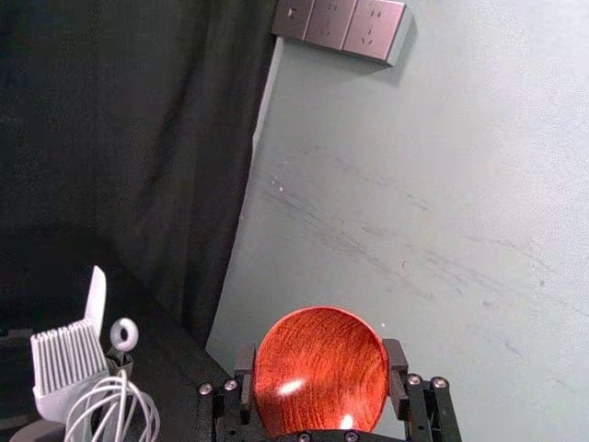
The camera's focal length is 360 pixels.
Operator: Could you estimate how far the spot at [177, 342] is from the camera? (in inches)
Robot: 21.4 inches
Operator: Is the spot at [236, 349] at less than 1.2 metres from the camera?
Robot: yes
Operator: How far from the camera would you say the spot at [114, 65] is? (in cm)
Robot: 62.5 centimetres
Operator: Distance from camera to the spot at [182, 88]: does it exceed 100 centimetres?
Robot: no
